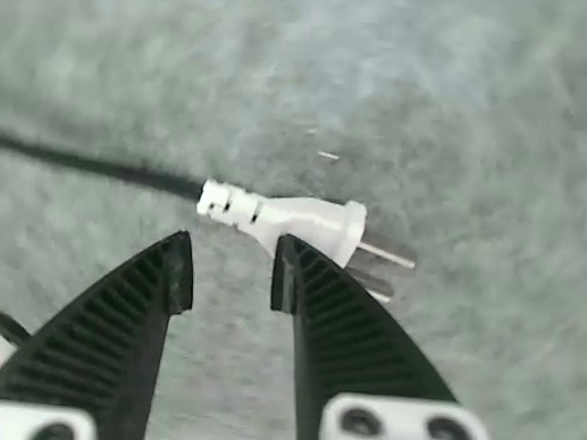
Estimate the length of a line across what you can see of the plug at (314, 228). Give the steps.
True size ≈ 5.7 cm
Endpoints: (204, 184), (411, 268)
Size in pixels = sqrt((411 - 204)^2 + (268 - 184)^2) = 223 px
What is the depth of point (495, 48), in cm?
9.6
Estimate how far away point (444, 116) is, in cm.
10.6
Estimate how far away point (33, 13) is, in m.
0.106
